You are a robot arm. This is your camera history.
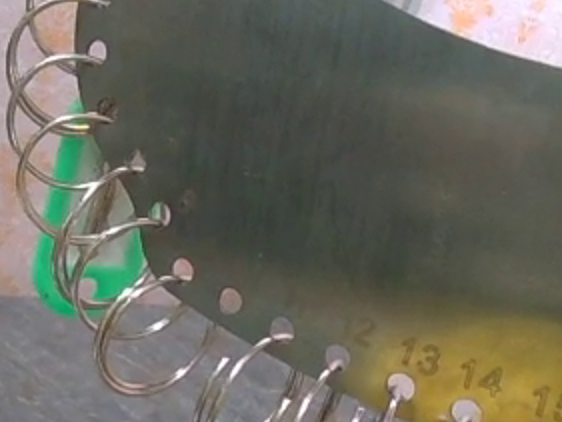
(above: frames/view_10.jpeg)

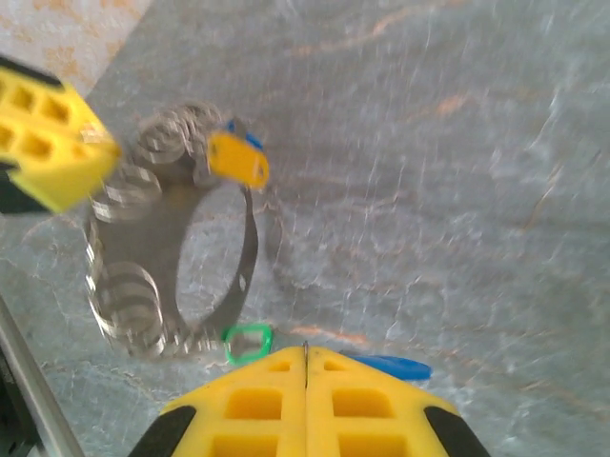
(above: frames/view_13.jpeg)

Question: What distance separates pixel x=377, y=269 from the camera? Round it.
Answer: 23 centimeters

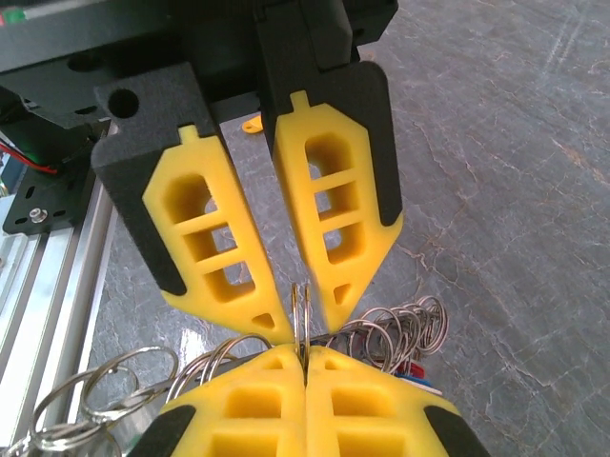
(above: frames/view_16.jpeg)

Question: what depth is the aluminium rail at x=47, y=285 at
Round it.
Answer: 30 centimeters

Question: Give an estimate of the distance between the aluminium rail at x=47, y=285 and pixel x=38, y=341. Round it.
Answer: 5 centimeters

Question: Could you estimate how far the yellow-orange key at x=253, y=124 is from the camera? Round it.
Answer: 37 centimeters

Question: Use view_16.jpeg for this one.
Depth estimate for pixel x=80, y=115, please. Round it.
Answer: 9 centimeters

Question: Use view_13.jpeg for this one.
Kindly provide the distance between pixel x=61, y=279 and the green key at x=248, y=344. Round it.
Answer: 28 centimeters

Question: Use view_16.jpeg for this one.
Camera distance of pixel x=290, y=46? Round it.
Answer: 8 centimeters

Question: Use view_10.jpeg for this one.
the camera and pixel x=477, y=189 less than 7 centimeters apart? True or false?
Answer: False

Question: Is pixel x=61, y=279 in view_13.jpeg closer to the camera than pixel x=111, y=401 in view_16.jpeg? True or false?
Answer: False

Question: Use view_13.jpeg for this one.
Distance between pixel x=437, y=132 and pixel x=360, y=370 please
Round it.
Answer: 21 centimeters

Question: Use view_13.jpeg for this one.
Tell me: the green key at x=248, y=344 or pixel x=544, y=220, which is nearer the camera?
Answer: Pixel x=544, y=220

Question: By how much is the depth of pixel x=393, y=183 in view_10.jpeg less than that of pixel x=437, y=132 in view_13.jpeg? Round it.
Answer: 14 centimeters

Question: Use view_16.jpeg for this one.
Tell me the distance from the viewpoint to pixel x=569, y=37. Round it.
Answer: 40 centimeters

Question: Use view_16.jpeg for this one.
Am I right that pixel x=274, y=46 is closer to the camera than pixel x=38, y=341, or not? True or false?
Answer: True

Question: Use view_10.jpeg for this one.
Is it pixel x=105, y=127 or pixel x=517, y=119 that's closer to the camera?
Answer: Pixel x=517, y=119

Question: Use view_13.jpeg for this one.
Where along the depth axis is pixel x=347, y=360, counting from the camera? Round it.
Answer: 8 centimeters

